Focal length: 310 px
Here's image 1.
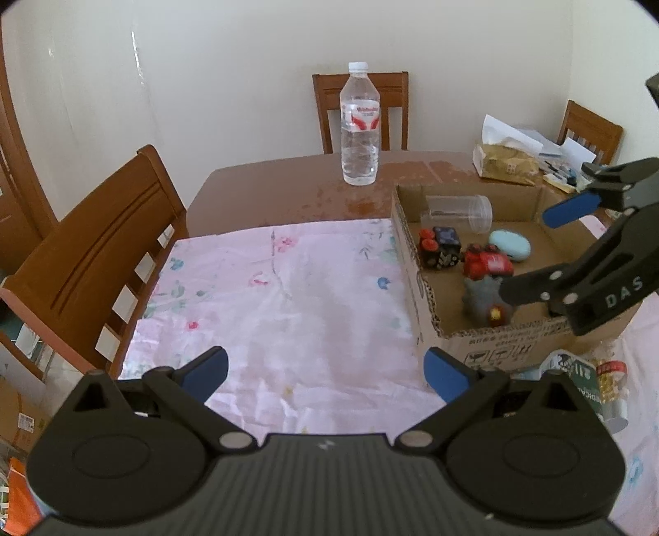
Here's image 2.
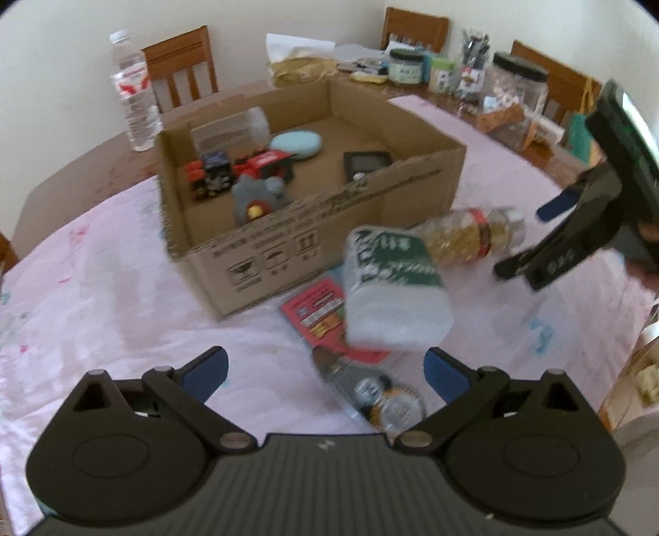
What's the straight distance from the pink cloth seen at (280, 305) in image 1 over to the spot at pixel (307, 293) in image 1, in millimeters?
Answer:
33 mm.
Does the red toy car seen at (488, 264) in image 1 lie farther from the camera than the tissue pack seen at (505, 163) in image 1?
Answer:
No.
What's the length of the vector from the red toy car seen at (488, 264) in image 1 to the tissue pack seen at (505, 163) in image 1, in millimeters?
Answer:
355 mm.
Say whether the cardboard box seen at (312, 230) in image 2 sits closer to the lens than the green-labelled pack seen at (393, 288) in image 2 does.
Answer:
No.
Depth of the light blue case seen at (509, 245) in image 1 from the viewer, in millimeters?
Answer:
329 mm.
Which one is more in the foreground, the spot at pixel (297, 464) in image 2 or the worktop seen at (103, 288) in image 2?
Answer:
The spot at pixel (297, 464) in image 2.
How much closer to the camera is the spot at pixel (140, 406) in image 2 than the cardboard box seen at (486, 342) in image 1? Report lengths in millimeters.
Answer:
122 mm.
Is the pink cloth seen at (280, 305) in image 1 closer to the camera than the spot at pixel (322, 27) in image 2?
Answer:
Yes.
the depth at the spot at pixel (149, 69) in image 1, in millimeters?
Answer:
921 mm.
